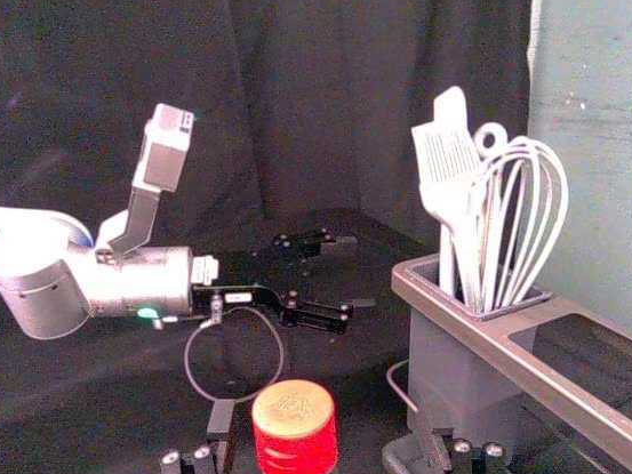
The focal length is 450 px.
| the point at (54, 467)/the point at (464, 26) farther from lens | The point at (464, 26). |
| the point at (613, 77)/the point at (132, 375) farther from lens | The point at (613, 77). |
| the point at (68, 88)/the point at (304, 318) farther from lens | The point at (68, 88). |
